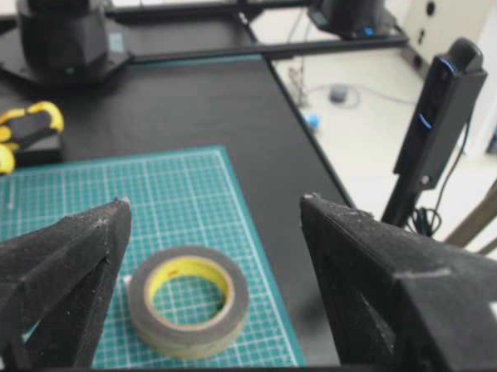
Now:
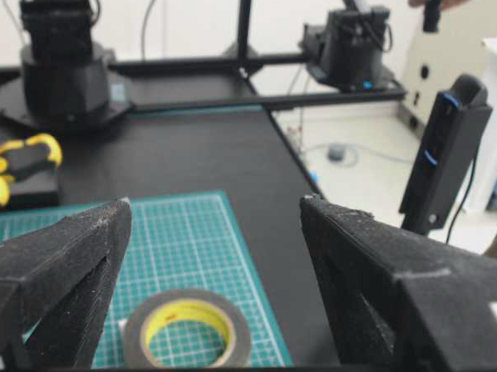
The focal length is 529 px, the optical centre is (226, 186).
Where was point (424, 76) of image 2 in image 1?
[430, 13]
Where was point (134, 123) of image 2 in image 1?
[133, 74]
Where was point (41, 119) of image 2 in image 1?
[41, 73]
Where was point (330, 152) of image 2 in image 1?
[332, 93]
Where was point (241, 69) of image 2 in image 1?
[241, 14]
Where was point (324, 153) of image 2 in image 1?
[326, 94]
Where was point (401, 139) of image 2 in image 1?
[404, 79]
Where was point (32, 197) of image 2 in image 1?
[35, 154]
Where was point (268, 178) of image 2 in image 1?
[267, 132]
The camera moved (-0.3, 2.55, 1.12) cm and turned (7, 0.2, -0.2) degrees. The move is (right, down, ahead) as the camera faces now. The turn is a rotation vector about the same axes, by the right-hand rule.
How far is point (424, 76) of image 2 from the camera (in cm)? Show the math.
Same point in image 1: (430, 13)
Lens distortion: small
With the camera's turn undone = (430, 13) rotated by (-7, -0.2, 0.2) degrees = (422, 83)
Disparity in y = 83 - 76 = 7 px, too small to triangulate
Estimated depth ≈ 212.1 cm
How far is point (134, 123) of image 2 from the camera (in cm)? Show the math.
Same point in image 1: (133, 74)
Lens distortion: small
With the camera's turn undone = (133, 74) rotated by (-7, -0.2, 0.2) degrees = (133, 140)
Disparity in y = 140 - 123 = 17 px
Pixels from centre = 140 - 186 = -46 px
Depth = (focal length · move down - pixels from centre · move ahead) / disparity = (529 · 2.55 - (-46) · 1.12) / 17 = (1348.95 - (-51.52)) / 17 = 1400.47 / 17 = 82.4 cm
